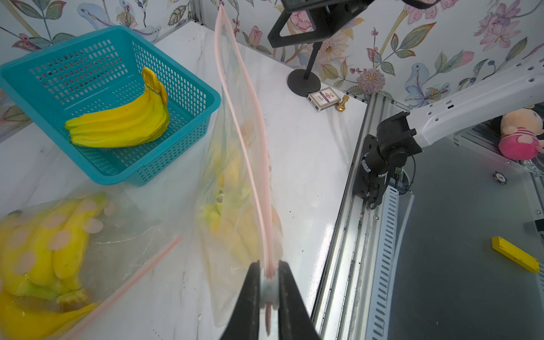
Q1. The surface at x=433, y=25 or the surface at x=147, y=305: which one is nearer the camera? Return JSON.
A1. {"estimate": "surface at x=147, y=305"}

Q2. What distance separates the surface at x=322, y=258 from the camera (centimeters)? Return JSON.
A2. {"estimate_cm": 38.8}

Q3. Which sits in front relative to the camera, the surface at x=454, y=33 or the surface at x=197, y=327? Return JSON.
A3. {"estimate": "surface at x=197, y=327"}

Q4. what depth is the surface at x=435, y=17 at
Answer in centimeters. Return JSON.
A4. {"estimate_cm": 49.2}

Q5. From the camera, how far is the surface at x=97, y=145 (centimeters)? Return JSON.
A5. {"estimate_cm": 32.8}

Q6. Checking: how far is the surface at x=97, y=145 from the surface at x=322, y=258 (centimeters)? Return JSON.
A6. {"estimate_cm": 45.8}

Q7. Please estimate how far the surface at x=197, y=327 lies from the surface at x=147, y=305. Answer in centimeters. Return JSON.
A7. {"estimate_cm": 8.8}

